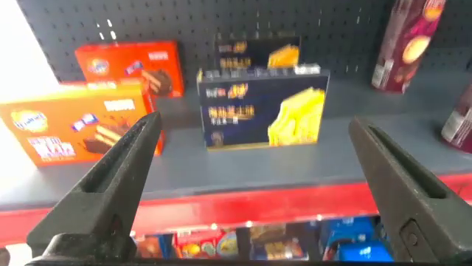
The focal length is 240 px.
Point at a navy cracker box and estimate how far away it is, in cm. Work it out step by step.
Pixel: (262, 103)
Edge pixels: (201, 110), (324, 103)
Apparent span = √((324 - 201)² + (110 - 103)²) = 123 px
Real span ≈ 15.9 cm
Distance = focal length × real span / apparent span = 240 × 15.9 / 123 = 31.0 cm
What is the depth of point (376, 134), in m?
0.107
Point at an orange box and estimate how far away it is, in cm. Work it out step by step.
Pixel: (68, 124)
Edge pixels: (68, 84), (90, 160)
Apparent span = √((90 - 68)² + (160 - 84)²) = 79 px
Real span ≈ 10.7 cm
Distance = focal length × real span / apparent span = 240 × 10.7 / 79 = 32.5 cm
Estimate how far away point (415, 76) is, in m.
0.538
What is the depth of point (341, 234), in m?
0.550
